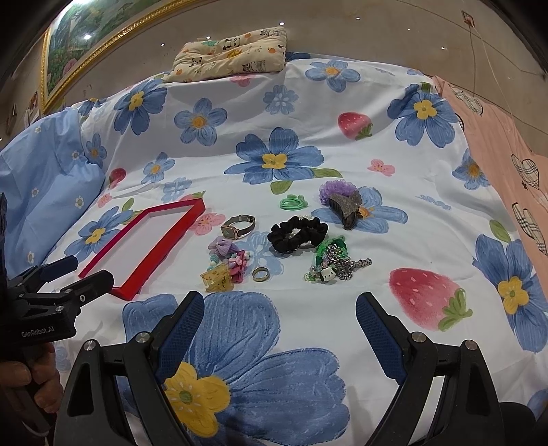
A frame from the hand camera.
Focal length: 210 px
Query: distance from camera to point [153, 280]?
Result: Estimated at 293 millimetres.
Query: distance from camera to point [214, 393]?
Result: Estimated at 150 millimetres.
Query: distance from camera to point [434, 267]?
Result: Estimated at 240 millimetres.
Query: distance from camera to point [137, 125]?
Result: Estimated at 576 millimetres.
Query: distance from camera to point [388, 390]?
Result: Estimated at 133 millimetres.
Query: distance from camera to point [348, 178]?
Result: Estimated at 497 millimetres.
